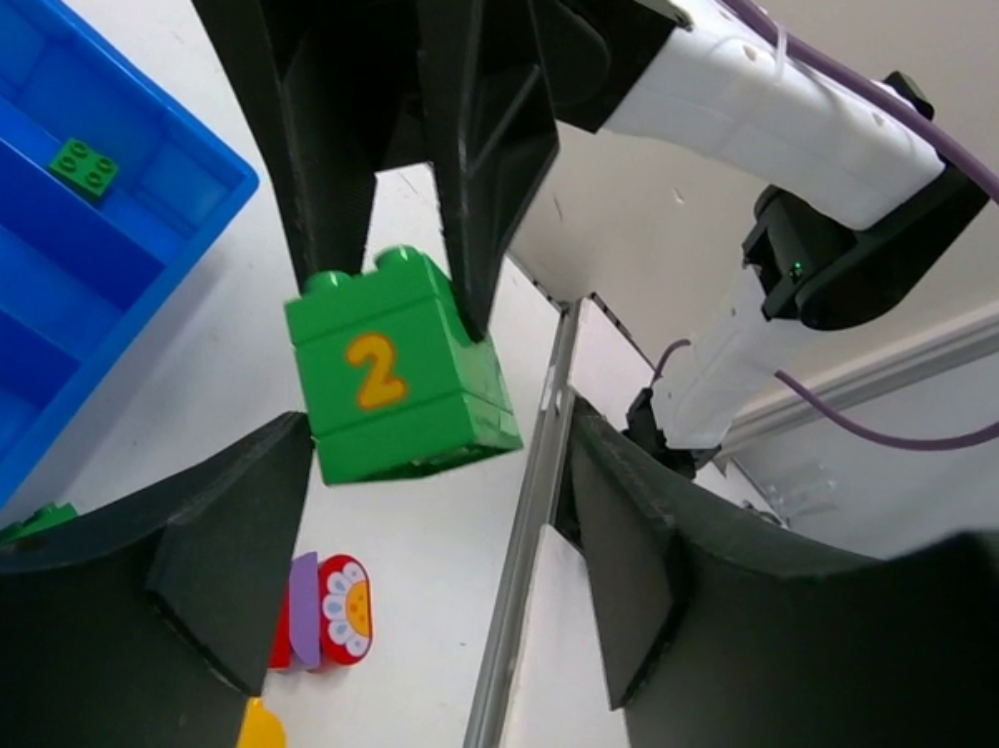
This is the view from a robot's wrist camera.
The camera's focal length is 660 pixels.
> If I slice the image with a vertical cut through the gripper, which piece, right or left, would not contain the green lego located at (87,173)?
Right.
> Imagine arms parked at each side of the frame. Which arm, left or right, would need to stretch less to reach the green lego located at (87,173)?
Left.
